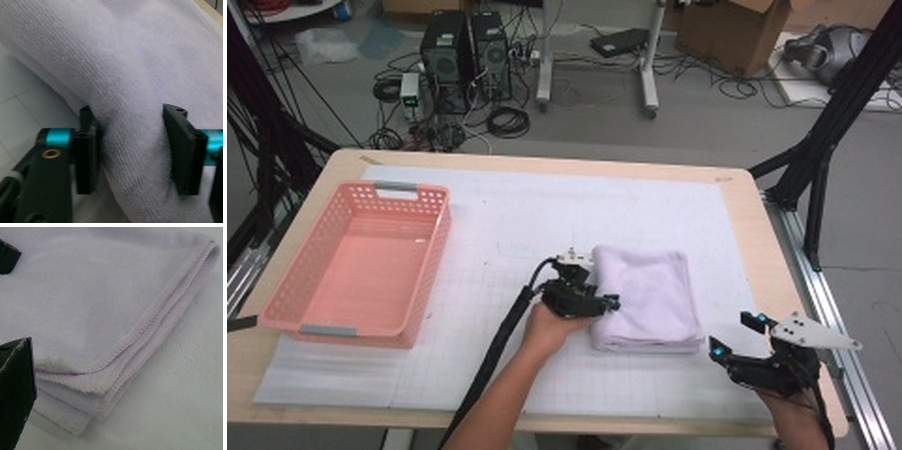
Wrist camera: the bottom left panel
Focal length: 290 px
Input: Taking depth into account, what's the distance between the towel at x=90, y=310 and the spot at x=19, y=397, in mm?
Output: ~124 millimeters.
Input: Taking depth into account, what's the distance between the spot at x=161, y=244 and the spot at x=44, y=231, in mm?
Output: ~108 millimeters.
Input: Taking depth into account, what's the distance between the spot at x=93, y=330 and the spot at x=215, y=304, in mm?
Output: ~108 millimeters.
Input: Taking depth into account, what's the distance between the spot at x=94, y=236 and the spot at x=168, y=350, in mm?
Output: ~140 millimeters.
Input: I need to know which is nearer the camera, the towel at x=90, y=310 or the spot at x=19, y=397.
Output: The spot at x=19, y=397.
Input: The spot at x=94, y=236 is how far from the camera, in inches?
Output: ~11 inches.
